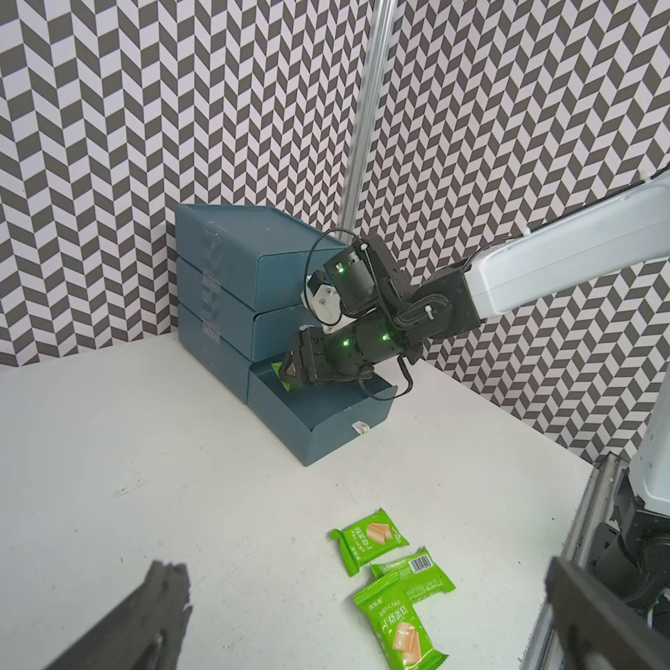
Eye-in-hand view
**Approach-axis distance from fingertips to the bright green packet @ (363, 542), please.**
About 22.9 cm

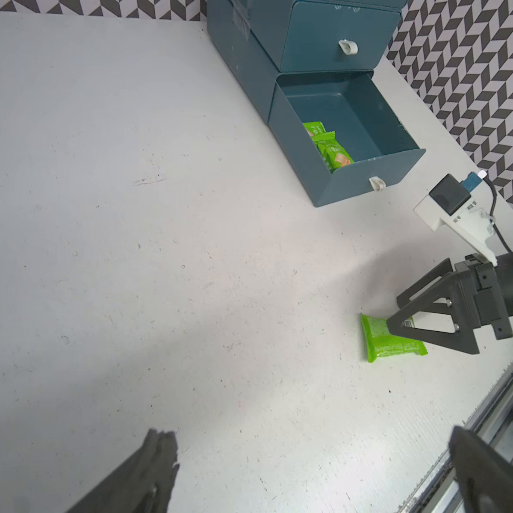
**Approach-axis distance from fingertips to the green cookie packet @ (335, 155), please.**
About 40.4 cm

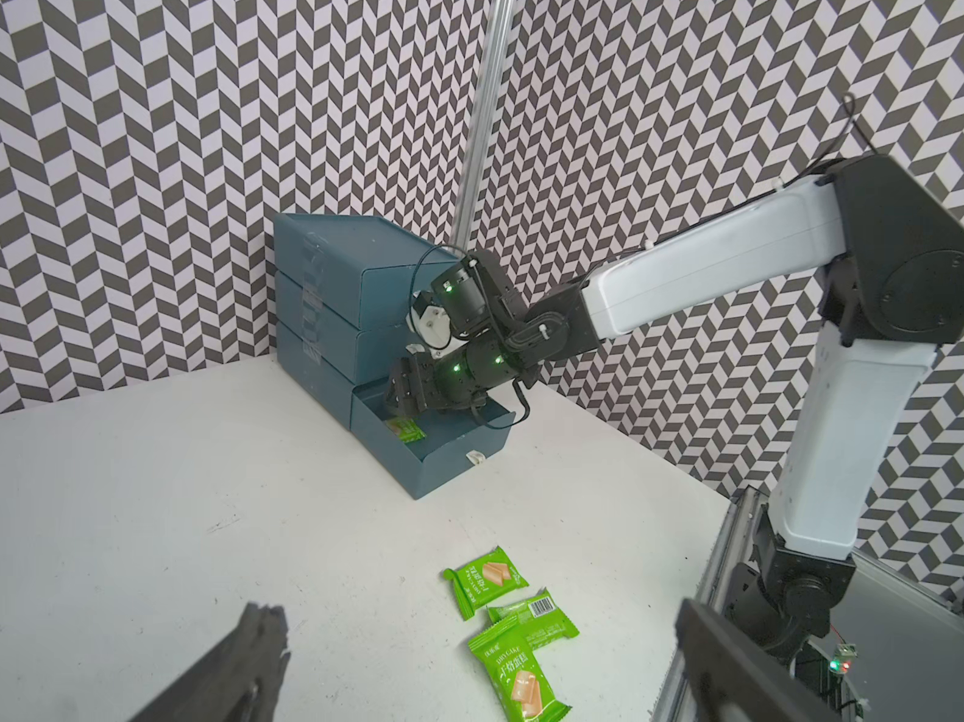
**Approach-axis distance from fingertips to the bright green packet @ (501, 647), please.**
About 16.8 cm

